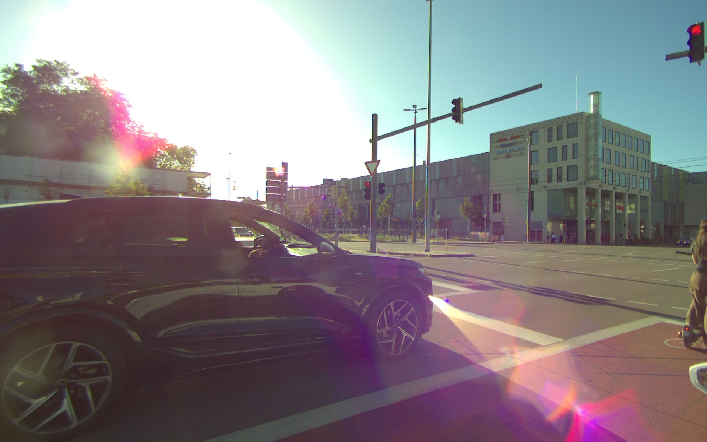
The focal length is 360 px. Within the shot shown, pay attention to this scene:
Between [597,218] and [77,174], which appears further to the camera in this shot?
[597,218]

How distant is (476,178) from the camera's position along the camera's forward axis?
76.5 m

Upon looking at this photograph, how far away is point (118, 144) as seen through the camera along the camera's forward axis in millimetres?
52735

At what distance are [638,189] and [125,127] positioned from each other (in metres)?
90.7

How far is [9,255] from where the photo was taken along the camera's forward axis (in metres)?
2.38

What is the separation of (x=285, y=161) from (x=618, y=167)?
65.1m

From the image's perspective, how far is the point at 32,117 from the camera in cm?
4672

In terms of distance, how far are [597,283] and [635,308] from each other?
302 cm

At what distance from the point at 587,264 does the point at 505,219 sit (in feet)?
187

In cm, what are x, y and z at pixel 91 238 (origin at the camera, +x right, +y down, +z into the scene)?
(-198, 11, 271)

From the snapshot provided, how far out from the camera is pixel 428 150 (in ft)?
65.2

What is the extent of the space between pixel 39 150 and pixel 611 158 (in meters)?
88.4

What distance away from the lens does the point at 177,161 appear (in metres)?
66.2

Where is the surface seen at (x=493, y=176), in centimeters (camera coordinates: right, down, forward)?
(2774, -919, 7293)

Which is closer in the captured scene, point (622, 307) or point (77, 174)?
point (622, 307)

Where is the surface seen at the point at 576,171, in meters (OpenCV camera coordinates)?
(36.80, -8.38, 60.51)

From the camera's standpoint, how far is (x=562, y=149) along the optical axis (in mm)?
62448

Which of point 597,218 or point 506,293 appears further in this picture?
point 597,218

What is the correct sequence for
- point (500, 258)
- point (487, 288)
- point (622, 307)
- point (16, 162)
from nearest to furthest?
point (622, 307), point (487, 288), point (500, 258), point (16, 162)

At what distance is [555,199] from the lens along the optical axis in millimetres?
63425

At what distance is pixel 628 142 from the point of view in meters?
69.9

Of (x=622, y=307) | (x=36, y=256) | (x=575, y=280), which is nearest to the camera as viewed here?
(x=36, y=256)

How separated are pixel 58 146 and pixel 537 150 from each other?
75.2m
